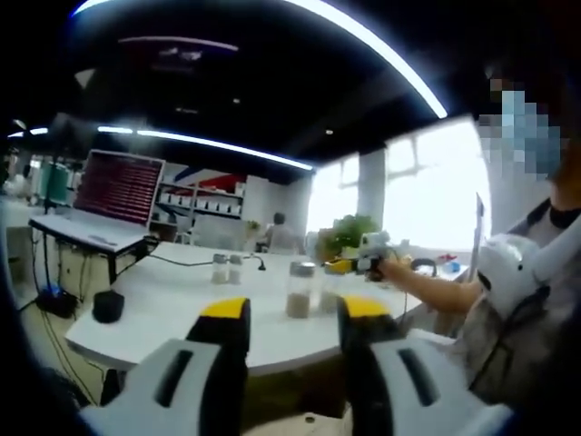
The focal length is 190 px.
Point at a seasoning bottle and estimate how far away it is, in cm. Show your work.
Pixel: (301, 274)
Edges: (287, 288), (312, 291)
Span in the image = sqrt((312 - 287)^2 + (291 - 288)^2) = 25 px
True span ≈ 5.5 cm
Depth = focal length * true span / span in the image = 190 * 5.5 / 25 = 41.8 cm
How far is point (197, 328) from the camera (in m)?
0.07
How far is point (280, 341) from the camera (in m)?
0.27
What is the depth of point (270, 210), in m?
5.85
